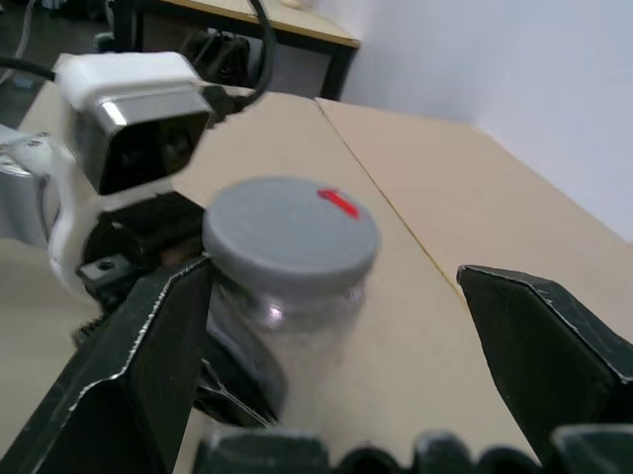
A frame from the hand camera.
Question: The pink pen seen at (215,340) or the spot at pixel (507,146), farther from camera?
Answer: I can't answer that: there isn't a pink pen in the photo.

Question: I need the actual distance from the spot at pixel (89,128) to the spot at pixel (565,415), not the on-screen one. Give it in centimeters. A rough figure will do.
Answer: 14 cm

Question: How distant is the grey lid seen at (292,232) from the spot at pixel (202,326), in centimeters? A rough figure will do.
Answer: 3 cm

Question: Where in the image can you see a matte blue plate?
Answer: I don't see a matte blue plate.

